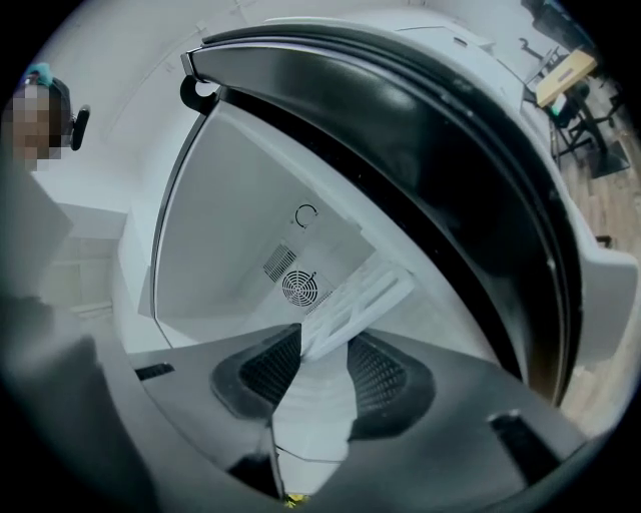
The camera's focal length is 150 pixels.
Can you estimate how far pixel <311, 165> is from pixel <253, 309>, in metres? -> About 0.387 m.
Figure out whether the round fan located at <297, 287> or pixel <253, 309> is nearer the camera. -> Closer: the round fan located at <297, 287>
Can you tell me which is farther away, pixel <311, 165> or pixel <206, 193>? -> I'd go with pixel <206, 193>.
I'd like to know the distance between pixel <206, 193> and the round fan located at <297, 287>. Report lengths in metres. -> It's about 0.232 m.
